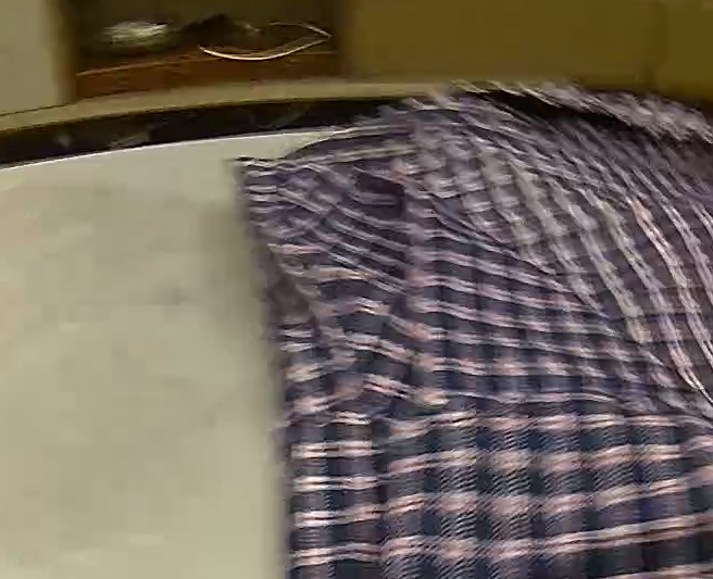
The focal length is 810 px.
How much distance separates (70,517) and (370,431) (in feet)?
0.291

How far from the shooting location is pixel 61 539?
0.196 m

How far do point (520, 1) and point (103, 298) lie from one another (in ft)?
4.251

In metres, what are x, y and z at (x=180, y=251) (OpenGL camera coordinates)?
(-0.070, 0.017, -0.325)

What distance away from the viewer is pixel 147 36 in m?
1.489

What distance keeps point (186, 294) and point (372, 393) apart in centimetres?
8.9

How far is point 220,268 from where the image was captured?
0.313 meters

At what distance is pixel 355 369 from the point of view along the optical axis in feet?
0.838

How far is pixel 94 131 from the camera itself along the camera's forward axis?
61.13 inches

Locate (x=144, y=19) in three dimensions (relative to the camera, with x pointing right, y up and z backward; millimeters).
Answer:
(-403, 553, -1522)

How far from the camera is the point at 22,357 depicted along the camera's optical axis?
0.263 m

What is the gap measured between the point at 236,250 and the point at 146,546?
0.507ft

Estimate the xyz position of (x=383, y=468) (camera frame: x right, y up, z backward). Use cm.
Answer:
(0.8, -4.9, -22.1)

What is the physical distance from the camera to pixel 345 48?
1435mm

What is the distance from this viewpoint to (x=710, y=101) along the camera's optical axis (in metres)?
1.559

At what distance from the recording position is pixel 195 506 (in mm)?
208

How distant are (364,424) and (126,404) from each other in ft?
0.244
